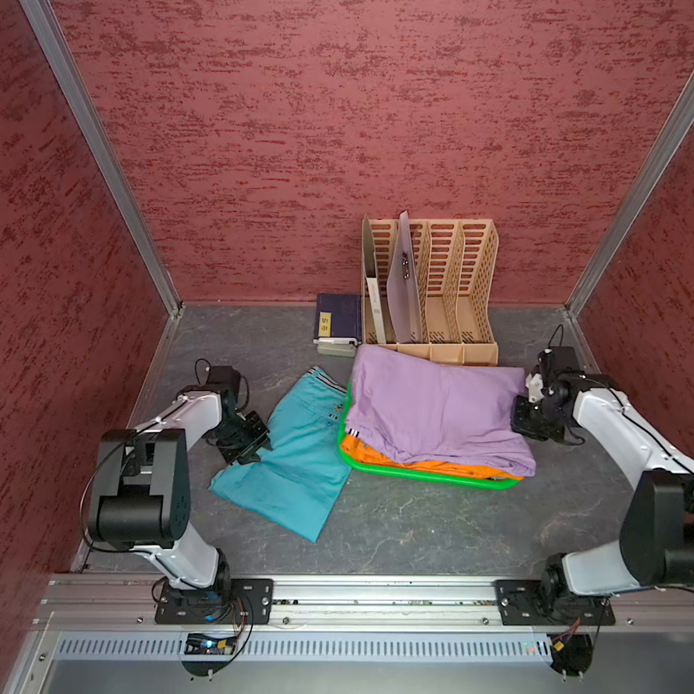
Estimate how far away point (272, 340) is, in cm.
114.9
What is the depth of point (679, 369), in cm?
87.0
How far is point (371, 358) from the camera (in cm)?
91.4
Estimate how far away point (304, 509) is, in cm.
84.3
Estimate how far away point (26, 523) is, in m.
0.714
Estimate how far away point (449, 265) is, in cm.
114.5
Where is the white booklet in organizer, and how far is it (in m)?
(376, 308), 0.926 m
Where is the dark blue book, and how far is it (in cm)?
(340, 313), 121.8 cm
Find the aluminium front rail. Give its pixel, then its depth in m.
(676, 634), 0.773 m
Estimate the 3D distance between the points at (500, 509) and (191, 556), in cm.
60.4
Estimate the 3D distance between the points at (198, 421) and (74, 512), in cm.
46.8
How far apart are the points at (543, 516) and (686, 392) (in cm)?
38.4
